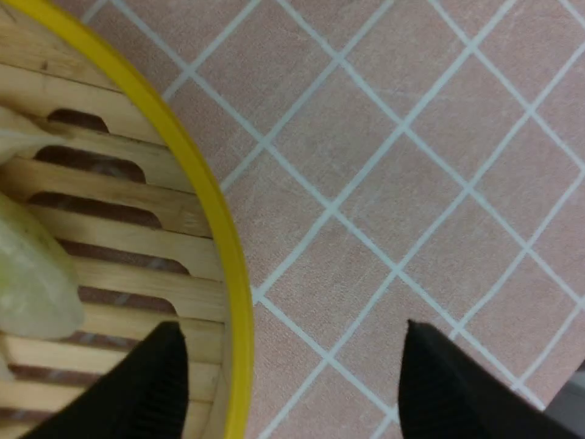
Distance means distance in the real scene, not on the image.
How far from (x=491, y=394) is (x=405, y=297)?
143 millimetres

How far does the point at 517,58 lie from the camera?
0.23 metres

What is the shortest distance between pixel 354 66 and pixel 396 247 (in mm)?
74

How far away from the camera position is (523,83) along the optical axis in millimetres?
236

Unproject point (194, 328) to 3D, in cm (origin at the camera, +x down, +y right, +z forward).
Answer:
(3.8, -3.4, 19.1)

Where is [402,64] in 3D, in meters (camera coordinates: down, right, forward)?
(-0.062, 0.044, 0.223)

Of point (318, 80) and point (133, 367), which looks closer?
point (133, 367)

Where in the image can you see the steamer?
(148, 210)

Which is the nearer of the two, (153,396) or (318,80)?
(153,396)

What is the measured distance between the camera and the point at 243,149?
0.21m

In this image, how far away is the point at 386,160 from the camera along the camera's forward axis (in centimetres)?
22.3

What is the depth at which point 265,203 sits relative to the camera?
21.2 centimetres

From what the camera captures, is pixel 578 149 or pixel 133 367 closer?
pixel 133 367

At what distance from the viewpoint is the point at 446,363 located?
3.74 inches

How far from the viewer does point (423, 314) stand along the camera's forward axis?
231mm

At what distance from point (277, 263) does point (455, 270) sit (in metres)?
0.08

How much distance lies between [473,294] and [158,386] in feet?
0.57

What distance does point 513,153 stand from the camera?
23.7 cm
